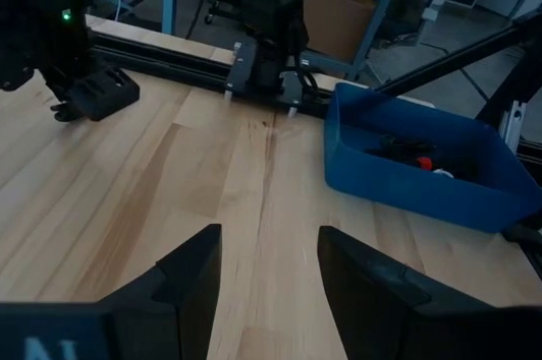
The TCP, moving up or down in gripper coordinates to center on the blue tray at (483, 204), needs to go 0.099m down.
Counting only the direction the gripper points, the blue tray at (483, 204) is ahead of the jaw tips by 0.263m.
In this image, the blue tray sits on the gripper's right.
